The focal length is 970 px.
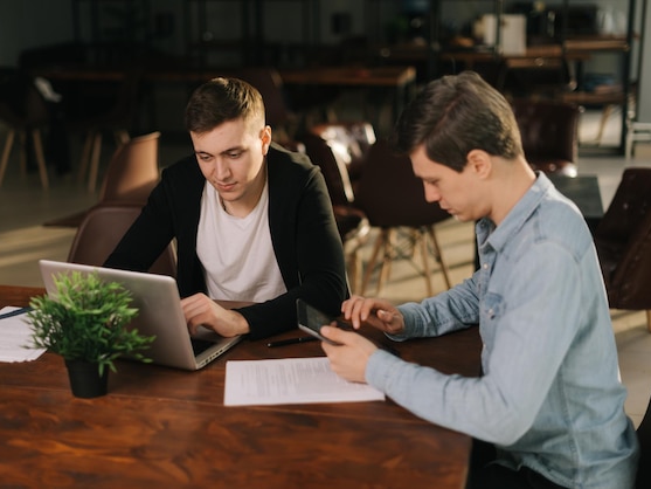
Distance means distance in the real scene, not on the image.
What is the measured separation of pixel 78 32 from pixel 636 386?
9999 mm

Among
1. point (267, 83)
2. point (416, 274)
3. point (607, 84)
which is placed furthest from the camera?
point (607, 84)

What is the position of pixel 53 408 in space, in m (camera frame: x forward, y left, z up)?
(1.95, 0.55, -0.33)

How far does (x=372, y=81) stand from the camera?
866 cm

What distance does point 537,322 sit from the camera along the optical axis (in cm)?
171

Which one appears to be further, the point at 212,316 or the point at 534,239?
the point at 212,316

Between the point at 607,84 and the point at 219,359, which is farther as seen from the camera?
the point at 607,84

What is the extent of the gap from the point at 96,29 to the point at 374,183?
8.48 m

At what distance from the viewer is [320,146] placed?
4887 mm

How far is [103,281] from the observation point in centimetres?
205

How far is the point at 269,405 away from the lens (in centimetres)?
194

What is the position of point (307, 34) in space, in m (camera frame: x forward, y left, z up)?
(13.55, 0.25, 2.94)

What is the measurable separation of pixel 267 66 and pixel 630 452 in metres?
10.6

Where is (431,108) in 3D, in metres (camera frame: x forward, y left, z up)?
(1.80, -0.20, 0.25)

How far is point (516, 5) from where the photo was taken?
13004 mm

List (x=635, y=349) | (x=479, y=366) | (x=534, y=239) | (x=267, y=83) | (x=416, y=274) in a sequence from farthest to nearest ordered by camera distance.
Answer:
(x=267, y=83) > (x=416, y=274) > (x=635, y=349) > (x=479, y=366) > (x=534, y=239)

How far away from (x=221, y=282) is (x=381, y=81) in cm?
598

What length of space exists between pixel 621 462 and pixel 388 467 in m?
0.53

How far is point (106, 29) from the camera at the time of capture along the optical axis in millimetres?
12969

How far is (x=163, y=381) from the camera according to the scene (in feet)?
6.79

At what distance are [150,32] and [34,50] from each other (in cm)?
233

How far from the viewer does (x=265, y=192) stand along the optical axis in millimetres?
2832

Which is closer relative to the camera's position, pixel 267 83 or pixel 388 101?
pixel 267 83
